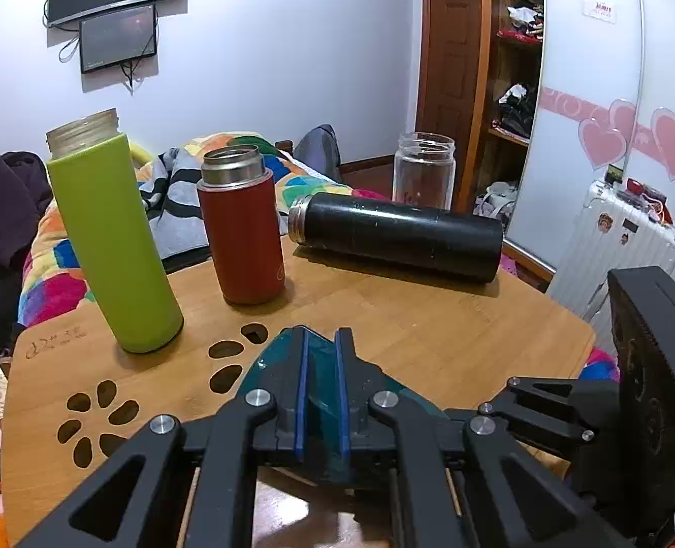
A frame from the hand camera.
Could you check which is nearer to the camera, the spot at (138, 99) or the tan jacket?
no tan jacket in view
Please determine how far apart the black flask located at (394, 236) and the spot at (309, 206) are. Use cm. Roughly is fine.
about 9 centimetres
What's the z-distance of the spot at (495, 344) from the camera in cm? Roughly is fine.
about 22 centimetres
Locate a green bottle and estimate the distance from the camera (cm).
(113, 246), 16 centimetres
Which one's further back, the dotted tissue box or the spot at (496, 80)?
not found
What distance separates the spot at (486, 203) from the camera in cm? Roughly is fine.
about 149 centimetres
